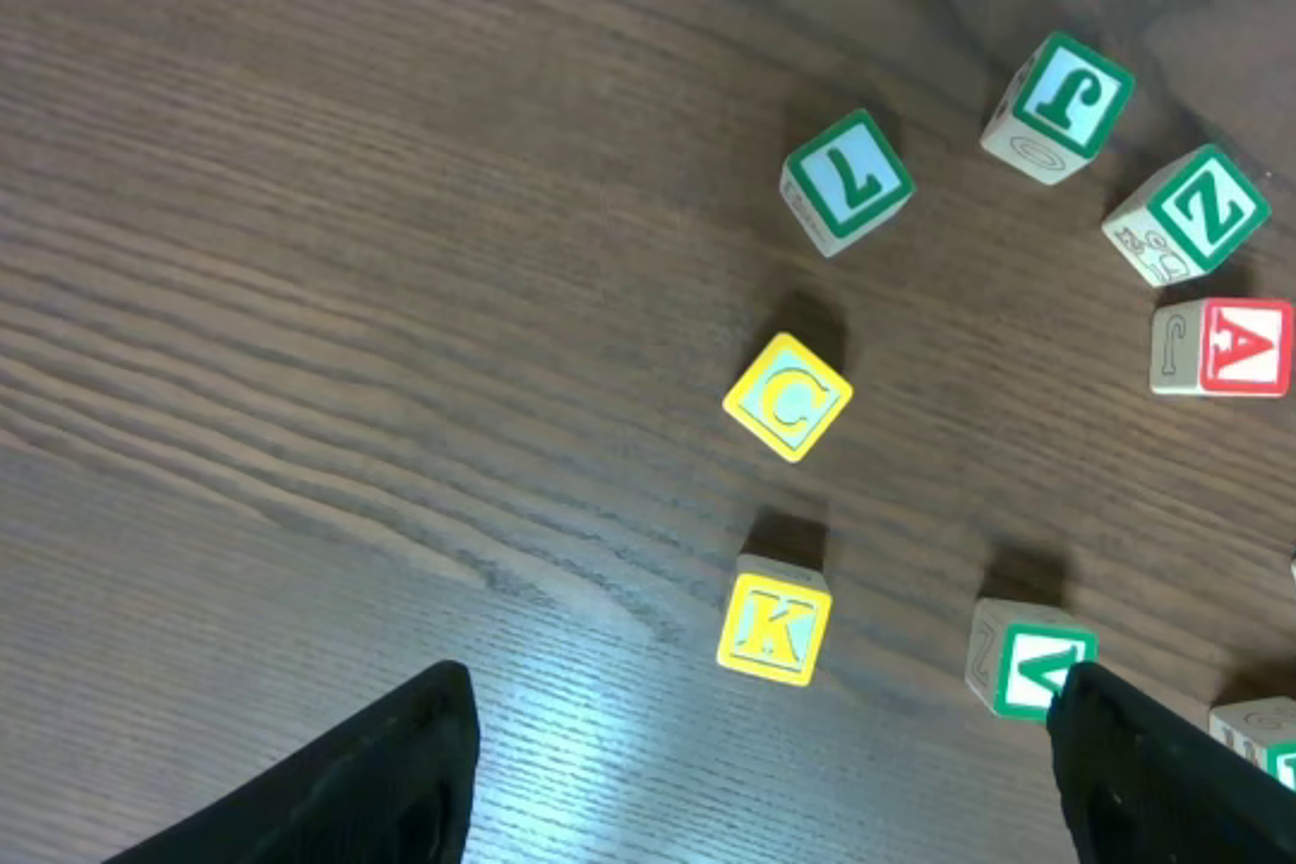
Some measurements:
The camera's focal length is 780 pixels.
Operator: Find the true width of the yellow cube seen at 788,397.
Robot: 29 mm
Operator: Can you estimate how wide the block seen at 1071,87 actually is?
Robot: 34 mm
